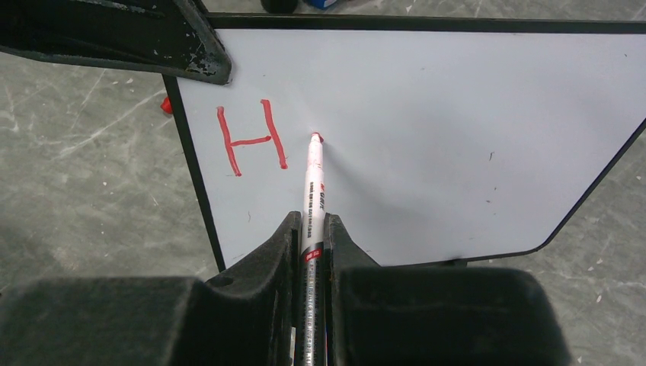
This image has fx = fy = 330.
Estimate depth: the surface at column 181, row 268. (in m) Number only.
0.297
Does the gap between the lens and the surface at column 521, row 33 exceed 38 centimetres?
No
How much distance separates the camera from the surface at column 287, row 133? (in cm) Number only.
18.8
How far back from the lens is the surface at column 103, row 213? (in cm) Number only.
29.6
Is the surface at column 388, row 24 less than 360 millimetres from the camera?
Yes
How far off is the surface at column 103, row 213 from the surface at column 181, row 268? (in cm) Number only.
8.6
